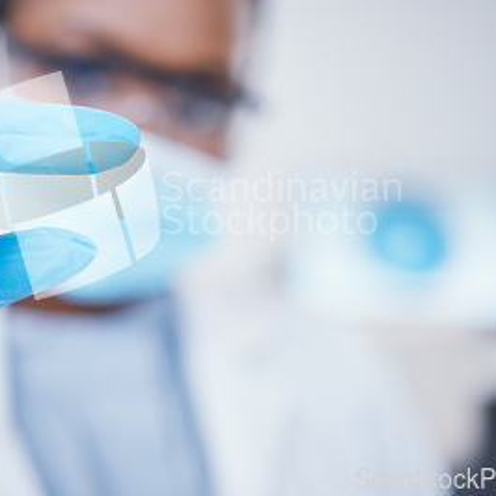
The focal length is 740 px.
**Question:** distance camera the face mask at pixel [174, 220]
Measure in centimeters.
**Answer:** Roughly 33.8 cm from the viewpoint.

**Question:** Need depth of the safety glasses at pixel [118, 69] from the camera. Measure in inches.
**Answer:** Close to 19.1 in.

